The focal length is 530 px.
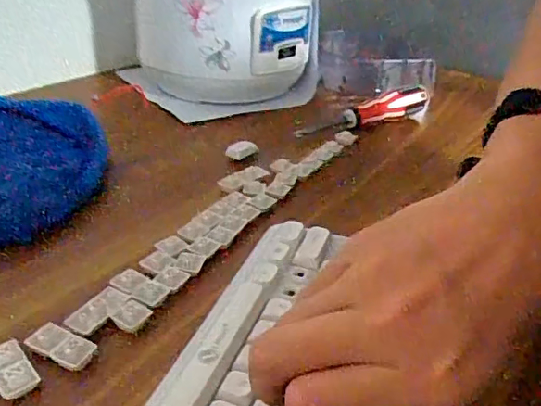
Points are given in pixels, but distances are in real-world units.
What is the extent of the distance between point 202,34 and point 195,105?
9.2cm

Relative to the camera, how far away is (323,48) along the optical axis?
797 millimetres

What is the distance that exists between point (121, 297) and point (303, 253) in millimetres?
116

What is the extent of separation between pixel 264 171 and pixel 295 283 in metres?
0.164

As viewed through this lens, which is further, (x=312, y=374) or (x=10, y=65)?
(x=10, y=65)

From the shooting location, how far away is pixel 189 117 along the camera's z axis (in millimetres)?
641

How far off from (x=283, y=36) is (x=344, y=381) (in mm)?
464

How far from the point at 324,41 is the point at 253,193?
17.46 inches

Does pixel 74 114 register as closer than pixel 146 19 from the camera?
Yes

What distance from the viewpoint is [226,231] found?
37.7 centimetres

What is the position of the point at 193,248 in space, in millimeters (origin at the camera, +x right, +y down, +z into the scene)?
(-52, 31, 355)

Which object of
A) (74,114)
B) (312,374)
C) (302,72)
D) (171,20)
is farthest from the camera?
(302,72)

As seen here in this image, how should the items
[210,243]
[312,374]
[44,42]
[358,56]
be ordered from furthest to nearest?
[358,56]
[44,42]
[210,243]
[312,374]

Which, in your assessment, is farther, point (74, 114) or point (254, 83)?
point (254, 83)

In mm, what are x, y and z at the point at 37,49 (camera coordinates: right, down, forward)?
(-333, -219, 755)

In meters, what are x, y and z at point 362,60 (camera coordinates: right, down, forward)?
(0.148, -0.228, 0.846)

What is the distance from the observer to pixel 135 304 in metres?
0.306

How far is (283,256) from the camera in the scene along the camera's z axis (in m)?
0.337

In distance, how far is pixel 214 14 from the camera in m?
0.554

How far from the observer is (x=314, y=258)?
33.9 cm

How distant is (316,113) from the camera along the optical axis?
2.027 ft

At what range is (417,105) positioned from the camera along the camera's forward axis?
59.7 cm

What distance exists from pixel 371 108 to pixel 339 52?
0.885 feet
